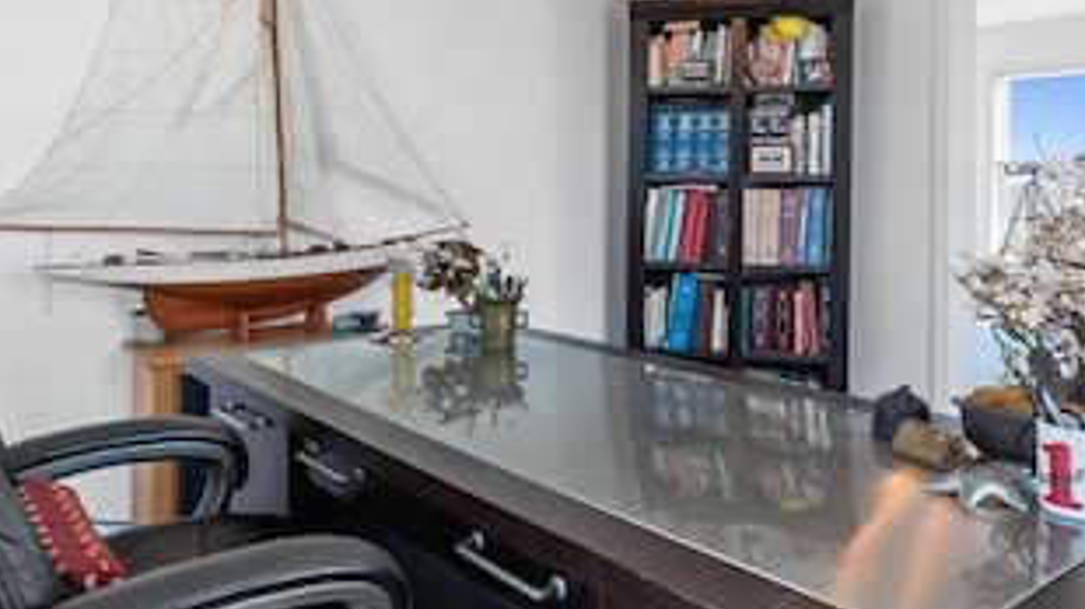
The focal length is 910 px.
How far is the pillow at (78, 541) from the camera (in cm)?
121.4
